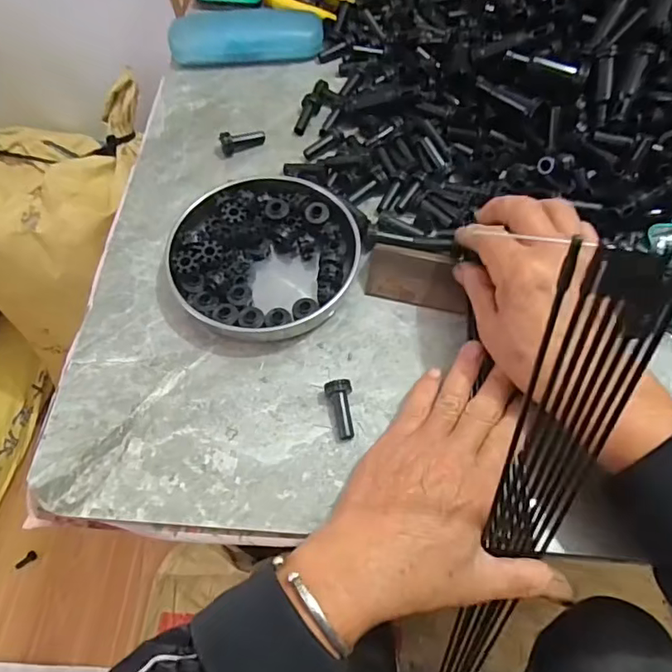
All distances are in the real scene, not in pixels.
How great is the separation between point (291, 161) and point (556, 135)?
0.739 feet

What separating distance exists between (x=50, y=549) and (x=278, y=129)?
99.3cm

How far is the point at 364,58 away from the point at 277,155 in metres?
0.143

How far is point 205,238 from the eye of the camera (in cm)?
40.3

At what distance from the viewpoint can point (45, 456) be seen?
35.0 centimetres

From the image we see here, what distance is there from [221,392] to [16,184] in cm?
62.4

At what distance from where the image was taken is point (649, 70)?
415 mm

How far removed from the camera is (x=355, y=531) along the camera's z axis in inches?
11.14

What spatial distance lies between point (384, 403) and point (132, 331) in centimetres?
19.3

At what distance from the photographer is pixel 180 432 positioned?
355mm

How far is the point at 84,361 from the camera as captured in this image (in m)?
0.382

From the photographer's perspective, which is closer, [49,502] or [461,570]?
[461,570]

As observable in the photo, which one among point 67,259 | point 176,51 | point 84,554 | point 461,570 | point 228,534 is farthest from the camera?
point 84,554

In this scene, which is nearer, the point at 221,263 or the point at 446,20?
the point at 221,263

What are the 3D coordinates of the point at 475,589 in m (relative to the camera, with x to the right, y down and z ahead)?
(0.075, 0.137, 0.287)

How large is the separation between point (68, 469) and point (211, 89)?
0.387 m

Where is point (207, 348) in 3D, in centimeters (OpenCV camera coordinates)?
(-9.3, 0.9, 38.7)

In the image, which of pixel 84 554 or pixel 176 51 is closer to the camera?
pixel 176 51

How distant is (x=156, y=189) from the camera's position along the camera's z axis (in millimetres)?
463

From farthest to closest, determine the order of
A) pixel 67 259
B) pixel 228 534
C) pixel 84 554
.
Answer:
pixel 84 554
pixel 67 259
pixel 228 534

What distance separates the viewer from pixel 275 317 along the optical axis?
0.385 metres

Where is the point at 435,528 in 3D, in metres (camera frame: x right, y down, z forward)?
(0.052, 0.101, 0.279)

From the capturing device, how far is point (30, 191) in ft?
2.513
